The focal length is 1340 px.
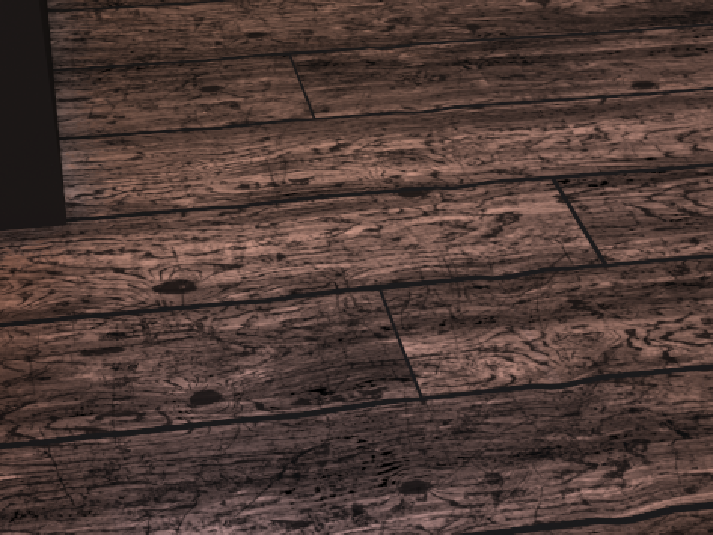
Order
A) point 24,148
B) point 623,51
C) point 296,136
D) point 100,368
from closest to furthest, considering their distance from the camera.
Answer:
point 100,368, point 24,148, point 296,136, point 623,51

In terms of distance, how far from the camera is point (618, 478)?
1457 mm

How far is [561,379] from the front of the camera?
1574 millimetres

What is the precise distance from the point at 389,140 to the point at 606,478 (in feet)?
2.26

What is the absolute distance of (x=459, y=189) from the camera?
6.14 ft

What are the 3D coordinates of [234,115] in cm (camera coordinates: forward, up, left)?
(200, 23, 18)

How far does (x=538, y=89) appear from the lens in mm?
2101

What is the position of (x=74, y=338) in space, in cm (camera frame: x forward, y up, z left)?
(159, -8, 34)

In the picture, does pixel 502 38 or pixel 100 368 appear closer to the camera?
pixel 100 368

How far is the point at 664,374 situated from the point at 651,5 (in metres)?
0.98

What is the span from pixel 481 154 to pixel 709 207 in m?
0.33

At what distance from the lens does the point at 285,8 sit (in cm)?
229

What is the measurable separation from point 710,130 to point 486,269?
1.68 ft

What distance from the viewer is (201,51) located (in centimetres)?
215

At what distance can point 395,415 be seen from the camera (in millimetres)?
1514

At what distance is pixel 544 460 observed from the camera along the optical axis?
1472mm

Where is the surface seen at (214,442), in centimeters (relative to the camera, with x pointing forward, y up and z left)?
(147, -19, 16)

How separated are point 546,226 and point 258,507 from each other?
0.62m

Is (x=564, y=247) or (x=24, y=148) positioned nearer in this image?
(x=24, y=148)

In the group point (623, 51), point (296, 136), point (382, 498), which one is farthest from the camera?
point (623, 51)

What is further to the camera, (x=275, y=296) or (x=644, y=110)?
(x=644, y=110)

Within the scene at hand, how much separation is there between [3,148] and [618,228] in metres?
0.82

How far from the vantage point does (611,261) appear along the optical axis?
1.76 m
